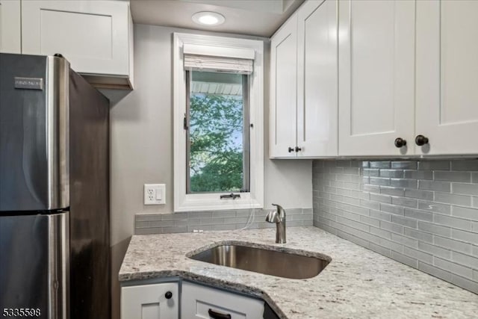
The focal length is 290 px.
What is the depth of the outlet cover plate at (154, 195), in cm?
179.9
